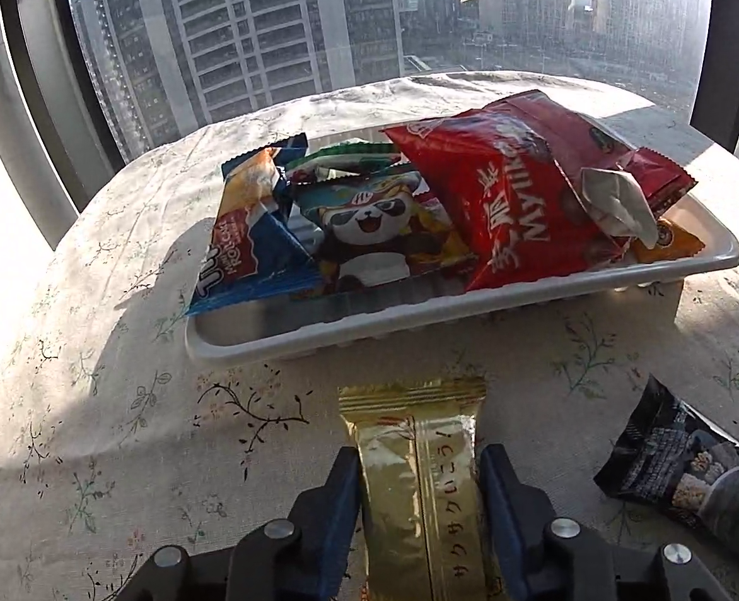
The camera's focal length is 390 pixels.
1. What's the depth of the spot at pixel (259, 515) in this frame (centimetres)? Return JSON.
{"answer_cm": 12.0}
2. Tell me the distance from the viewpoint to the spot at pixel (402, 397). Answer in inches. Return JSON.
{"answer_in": 5.0}
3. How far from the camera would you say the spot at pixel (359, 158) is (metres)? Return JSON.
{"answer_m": 0.207}
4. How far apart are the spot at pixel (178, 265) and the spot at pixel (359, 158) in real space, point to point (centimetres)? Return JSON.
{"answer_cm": 13.9}
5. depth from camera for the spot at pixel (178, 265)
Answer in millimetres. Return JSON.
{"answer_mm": 244}
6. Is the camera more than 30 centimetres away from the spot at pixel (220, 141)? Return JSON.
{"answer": true}
